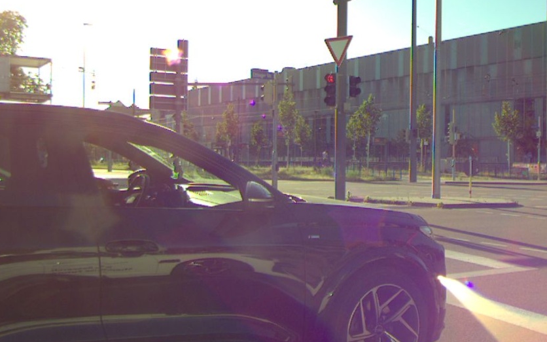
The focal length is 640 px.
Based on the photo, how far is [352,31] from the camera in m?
15.9

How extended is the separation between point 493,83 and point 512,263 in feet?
246

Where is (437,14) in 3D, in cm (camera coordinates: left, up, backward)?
(-504, 462, -1938)

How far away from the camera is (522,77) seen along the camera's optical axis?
74.9m

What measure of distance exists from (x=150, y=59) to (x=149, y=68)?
420mm

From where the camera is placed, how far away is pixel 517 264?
8030mm

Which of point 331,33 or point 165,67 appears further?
point 165,67

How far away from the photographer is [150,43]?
108 feet

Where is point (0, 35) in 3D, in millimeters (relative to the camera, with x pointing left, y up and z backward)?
(28533, 13733, -69049)

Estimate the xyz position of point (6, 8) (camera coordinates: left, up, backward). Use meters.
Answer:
(27.10, 15.94, -66.90)

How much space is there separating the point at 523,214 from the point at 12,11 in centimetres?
6432

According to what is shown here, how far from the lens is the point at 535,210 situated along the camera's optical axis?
15.3 meters

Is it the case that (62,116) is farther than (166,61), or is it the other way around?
(166,61)

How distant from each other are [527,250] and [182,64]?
26.6 m

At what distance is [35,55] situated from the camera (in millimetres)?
49353

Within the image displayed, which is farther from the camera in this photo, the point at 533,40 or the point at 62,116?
the point at 533,40

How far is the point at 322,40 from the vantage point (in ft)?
52.7

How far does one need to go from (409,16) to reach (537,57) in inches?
1576

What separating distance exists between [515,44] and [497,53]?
251cm

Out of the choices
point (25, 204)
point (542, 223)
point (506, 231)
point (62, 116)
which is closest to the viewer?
point (25, 204)

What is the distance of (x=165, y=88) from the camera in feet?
109

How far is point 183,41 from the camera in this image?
33562mm

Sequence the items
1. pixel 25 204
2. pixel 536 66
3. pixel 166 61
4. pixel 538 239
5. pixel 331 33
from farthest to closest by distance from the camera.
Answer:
pixel 536 66 > pixel 166 61 > pixel 331 33 > pixel 538 239 > pixel 25 204
